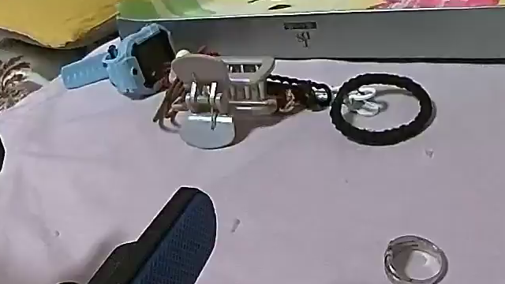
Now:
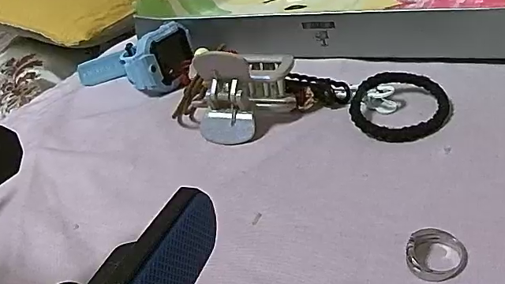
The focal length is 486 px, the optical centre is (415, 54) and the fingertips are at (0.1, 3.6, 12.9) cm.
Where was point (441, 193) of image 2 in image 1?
[424, 199]
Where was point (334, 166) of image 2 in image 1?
[314, 171]
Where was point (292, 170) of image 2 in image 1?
[272, 175]
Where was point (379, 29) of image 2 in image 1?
[361, 29]
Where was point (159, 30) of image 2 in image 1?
[141, 32]
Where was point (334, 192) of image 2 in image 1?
[314, 198]
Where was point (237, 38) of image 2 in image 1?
[219, 39]
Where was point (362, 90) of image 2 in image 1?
[343, 92]
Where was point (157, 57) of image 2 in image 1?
[139, 60]
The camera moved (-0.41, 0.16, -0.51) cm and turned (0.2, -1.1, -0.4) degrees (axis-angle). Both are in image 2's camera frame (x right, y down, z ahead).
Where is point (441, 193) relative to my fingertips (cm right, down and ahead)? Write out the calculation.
In image 1: (424, 199)
Lens distortion: small
Corrected for the turn = (424, 199) rotated by (-0.2, 1.1, 0.4) degrees = (432, 201)
Disparity in x = 432 - 441 = -9 px, too small to triangulate
Depth by eye ≈ 19.7 cm
Right of the camera ≈ 1.1 cm
Down from the camera ≈ 5.8 cm
Offset = (right, down, depth) - fingertips = (1.1, 5.8, 19.7) - (0.1, 3.6, 12.9) = (1.0, 2.2, 6.8) cm
Between the fingers? no
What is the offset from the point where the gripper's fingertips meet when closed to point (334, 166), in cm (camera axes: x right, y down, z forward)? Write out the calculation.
In image 1: (314, 171)
Lens distortion: too large to triangulate
Depth by eye ≈ 21.9 cm
Right of the camera ≈ -3.8 cm
Down from the camera ≈ 5.2 cm
Offset = (right, down, depth) - fingertips = (-3.8, 5.2, 21.9) - (0.1, 3.6, 12.9) = (-3.9, 1.6, 9.0) cm
Between the fingers? no
